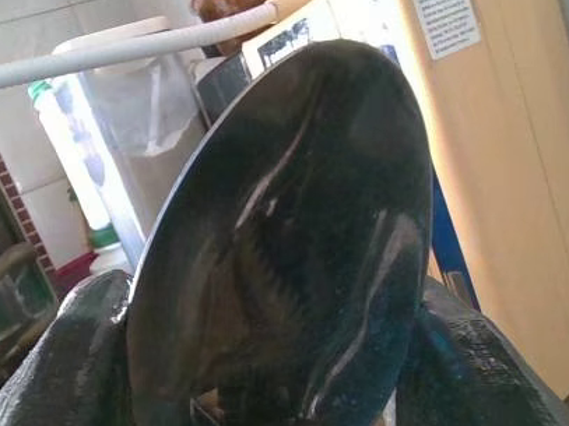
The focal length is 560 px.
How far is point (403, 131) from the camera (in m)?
0.07
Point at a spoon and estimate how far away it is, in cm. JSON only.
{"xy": [280, 278], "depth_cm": 8.1}
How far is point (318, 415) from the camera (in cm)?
8.8
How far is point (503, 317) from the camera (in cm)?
31.5
